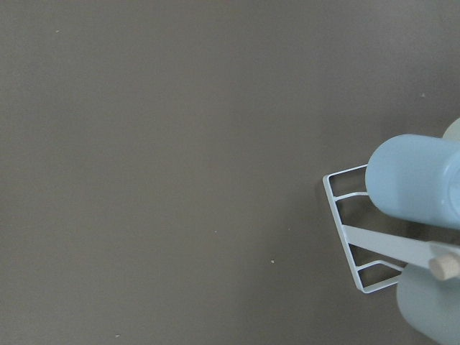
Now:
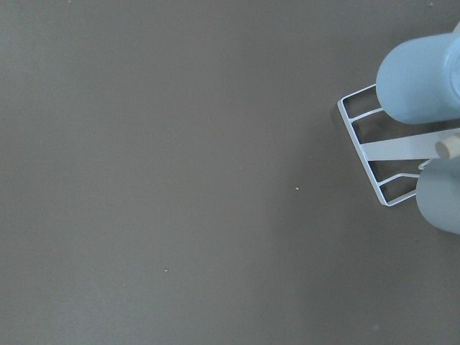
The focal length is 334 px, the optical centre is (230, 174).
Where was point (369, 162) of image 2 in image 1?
[350, 244]
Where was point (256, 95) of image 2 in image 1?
[243, 158]
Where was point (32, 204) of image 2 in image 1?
out of view
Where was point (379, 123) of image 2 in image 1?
[363, 205]
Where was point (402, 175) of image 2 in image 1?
[381, 262]
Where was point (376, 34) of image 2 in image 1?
[367, 116]
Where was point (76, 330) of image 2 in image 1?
out of view
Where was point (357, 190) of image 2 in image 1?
[334, 271]
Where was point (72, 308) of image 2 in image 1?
out of view
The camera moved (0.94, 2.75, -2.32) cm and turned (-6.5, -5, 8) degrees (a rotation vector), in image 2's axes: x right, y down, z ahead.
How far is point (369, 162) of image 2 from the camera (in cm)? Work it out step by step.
Same point in image 1: (350, 244)
Lens distortion: small
Corrected for the turn = (350, 244) rotated by (6.5, 5, -8) degrees = (388, 187)
Parallax in y = 187 - 162 = 25 px
Pixels from centre = 187 - 174 = 13 px
Depth = (focal length · move down - pixels from centre · move ahead) / parallax = (334 · 2.75 - 13 · (-2.32)) / 25 = (918.5 - (-30.16)) / 25 = 948.66 / 25 = 37.9 cm
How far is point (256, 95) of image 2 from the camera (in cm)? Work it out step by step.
Same point in image 1: (243, 158)
Lens distortion: small
Corrected for the turn = (243, 158) rotated by (6.5, 5, -8) degrees = (268, 116)
Parallax in y = 116 - 95 = 21 px
Pixels from centre = 116 - 174 = -58 px
Depth = (focal length · move down - pixels from centre · move ahead) / parallax = (334 · 2.75 - (-58) · (-2.32)) / 21 = (918.5 - 134.56) / 21 = 783.94 / 21 = 37.3 cm
